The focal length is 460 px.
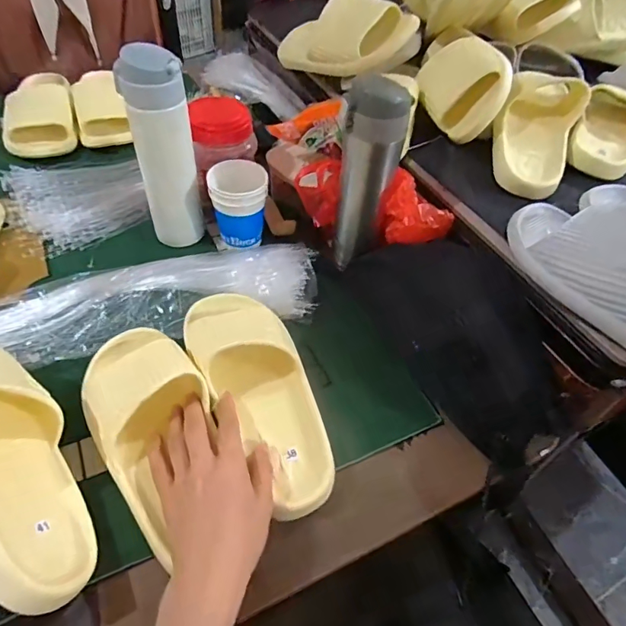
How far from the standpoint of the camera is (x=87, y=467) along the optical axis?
0.41m

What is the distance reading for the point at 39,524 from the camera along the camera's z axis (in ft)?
1.08

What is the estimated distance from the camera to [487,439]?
43.5 cm

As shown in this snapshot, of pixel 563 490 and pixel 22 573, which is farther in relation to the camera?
pixel 563 490

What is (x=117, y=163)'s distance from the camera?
719 millimetres

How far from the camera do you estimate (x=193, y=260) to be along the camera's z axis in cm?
55.1

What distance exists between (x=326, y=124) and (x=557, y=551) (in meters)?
1.06

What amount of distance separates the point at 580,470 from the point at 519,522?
0.792ft

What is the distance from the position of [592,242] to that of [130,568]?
49.7cm

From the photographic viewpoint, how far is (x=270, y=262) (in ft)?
1.76

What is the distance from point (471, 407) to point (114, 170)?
1.993 ft

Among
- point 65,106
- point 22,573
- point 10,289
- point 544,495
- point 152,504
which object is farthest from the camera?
point 544,495

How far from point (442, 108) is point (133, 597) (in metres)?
0.63

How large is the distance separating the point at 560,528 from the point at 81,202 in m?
1.20

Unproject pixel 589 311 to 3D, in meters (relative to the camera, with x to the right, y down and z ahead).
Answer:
(0.249, -0.002, 0.413)

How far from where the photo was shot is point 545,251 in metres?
0.45

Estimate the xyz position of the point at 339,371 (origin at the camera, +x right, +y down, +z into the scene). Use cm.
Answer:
(2.8, 6.2, 49.1)

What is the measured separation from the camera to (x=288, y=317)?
521 mm

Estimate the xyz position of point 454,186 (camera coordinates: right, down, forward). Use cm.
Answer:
(18.8, -16.8, 60.9)

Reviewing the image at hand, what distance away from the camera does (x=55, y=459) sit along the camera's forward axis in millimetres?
383

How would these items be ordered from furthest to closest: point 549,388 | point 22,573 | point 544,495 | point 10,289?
point 544,495 → point 10,289 → point 549,388 → point 22,573

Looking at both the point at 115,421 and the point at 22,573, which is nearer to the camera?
the point at 22,573

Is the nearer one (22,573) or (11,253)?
(22,573)
